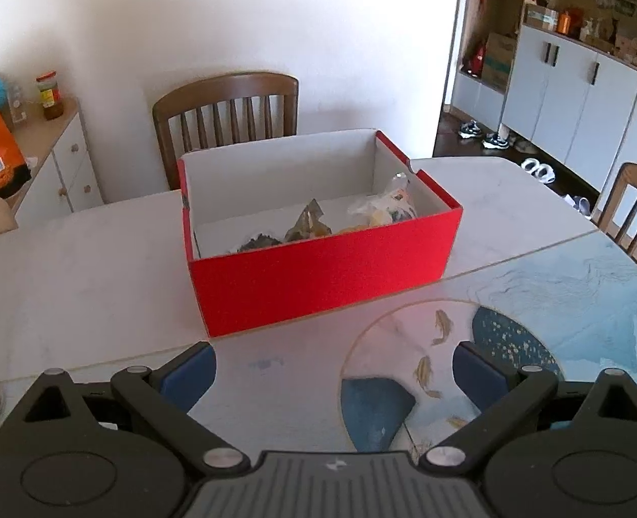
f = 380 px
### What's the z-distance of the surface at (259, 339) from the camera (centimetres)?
approximately 37.6cm

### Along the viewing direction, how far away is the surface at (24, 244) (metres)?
approximately 0.474m

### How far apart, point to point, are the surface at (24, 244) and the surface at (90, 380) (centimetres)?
approximately 31.7cm

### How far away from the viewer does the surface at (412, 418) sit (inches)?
approximately 12.3in

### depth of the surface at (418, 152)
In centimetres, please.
approximately 147.0cm

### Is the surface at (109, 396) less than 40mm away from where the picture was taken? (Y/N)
N

